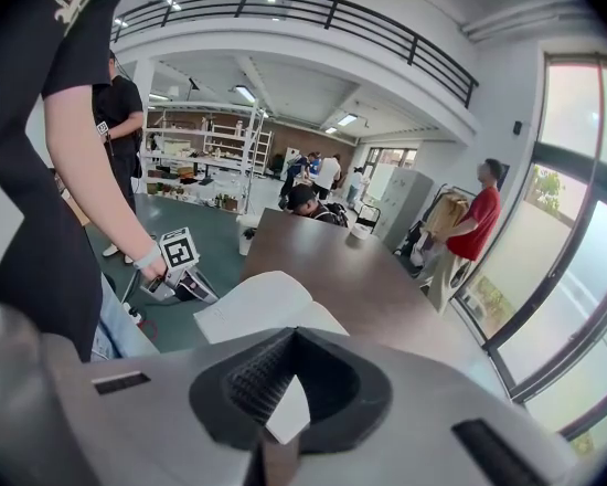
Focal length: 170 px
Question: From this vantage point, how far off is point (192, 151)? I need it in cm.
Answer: About 225.3 cm

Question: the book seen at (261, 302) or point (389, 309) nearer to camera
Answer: The book seen at (261, 302)

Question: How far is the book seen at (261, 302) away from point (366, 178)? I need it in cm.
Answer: About 660.9 cm

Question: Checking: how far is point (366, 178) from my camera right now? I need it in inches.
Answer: About 233.5 in

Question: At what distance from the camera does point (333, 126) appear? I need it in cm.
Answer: About 517.2 cm

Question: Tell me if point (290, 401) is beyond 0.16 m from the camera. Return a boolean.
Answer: True

